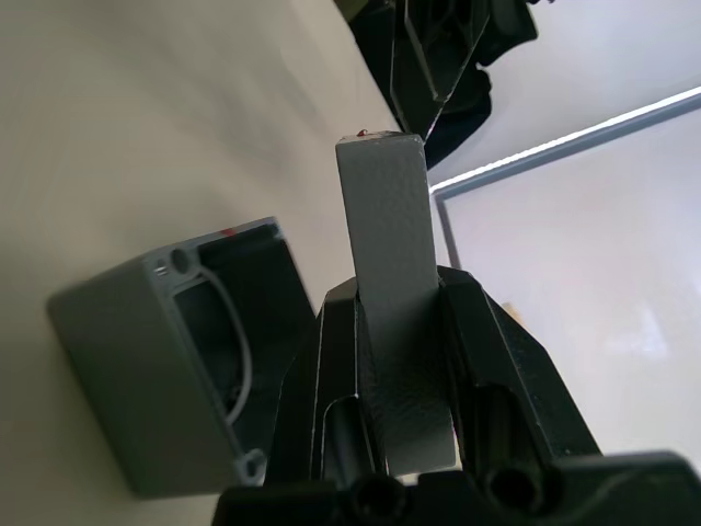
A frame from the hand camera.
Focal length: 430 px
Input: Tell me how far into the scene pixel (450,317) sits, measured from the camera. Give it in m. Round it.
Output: It's 0.08 metres away.
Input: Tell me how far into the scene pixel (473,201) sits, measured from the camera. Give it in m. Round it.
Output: It's 1.12 metres away.
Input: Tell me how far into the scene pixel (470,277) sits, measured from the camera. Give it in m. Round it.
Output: It's 0.09 metres away.
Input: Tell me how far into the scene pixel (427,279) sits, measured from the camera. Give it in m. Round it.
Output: It's 0.08 metres away.
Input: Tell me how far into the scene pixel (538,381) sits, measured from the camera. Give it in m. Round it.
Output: It's 0.06 metres away.
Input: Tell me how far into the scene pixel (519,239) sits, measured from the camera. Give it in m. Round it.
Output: It's 1.04 metres away.
